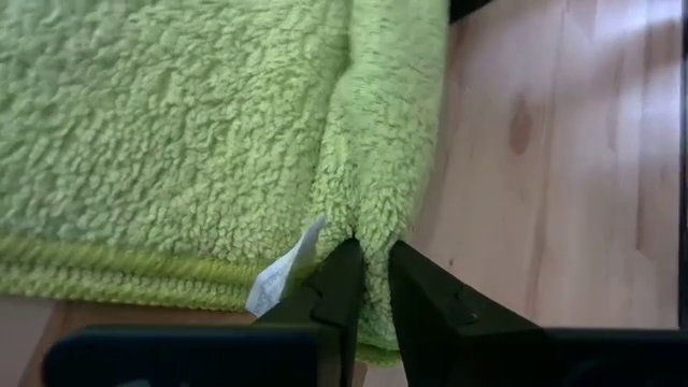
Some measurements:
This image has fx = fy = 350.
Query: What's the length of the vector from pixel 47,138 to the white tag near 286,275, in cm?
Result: My estimate is 6.1 cm.
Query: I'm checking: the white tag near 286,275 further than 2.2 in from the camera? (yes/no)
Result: yes
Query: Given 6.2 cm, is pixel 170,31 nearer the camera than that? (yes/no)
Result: no
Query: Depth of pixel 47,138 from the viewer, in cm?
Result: Approximately 7.3 cm.
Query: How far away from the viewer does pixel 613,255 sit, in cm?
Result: 23.2 cm from the camera.
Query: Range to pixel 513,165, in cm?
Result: Its depth is about 16.8 cm.
